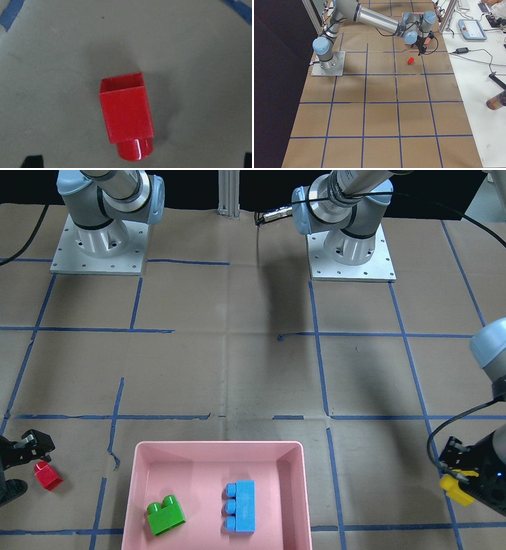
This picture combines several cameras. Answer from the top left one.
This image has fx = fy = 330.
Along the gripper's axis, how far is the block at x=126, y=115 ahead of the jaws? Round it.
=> It's 6 centimetres.
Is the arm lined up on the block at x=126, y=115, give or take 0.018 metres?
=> yes
